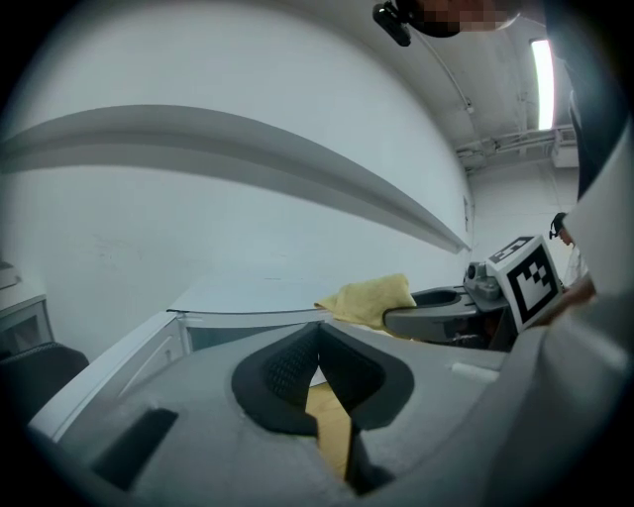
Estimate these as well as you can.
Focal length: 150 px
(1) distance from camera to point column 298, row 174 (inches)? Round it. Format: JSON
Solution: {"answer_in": 24}
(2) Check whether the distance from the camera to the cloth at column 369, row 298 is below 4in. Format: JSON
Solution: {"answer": false}
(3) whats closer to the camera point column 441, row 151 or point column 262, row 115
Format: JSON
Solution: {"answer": "point column 262, row 115"}
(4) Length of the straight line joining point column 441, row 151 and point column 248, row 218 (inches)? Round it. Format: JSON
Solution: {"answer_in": 81}
